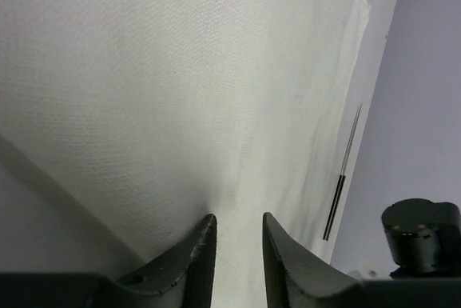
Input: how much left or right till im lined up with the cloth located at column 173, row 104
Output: The horizontal offset in the image from the tool tip to the cloth is 0.8 in to the left.
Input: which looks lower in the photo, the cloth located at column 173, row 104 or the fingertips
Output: The fingertips are lower in the photo.
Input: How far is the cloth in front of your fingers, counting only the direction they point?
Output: Only counting the approach direction, the cloth is forward of the fingertip plane by 0.3 in.
